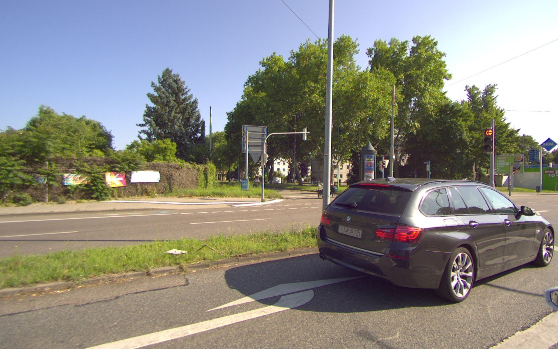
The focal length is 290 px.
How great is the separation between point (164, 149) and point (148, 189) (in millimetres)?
10948

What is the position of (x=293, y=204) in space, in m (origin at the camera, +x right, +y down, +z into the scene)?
(0.70, 1.48, 15.61)

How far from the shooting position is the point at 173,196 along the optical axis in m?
18.1

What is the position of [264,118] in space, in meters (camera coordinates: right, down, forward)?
(-2.02, -6.67, 34.11)

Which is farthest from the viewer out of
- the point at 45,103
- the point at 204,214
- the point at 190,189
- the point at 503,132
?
the point at 503,132

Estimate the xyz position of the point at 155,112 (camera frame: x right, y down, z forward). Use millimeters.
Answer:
(-15515, -7654, 35427)

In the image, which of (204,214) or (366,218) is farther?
(204,214)

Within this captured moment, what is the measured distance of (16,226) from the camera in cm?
789

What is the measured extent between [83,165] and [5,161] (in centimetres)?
301

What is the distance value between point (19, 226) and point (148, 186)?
11.0 m

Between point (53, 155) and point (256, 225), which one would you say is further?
point (53, 155)

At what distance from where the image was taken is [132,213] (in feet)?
36.7

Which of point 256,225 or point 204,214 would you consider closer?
point 256,225

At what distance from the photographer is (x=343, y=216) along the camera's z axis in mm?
3707

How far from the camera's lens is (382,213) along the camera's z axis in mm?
3344

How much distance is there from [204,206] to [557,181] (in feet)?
188

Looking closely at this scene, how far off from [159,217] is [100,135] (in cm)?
3142

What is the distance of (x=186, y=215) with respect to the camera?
10.5m

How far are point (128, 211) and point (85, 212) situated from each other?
5.24ft

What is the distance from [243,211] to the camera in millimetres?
12060

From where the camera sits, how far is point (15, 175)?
1343 cm

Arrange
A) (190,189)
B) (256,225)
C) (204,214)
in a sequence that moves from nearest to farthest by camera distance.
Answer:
(256,225), (204,214), (190,189)

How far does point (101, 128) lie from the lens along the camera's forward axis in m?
39.2
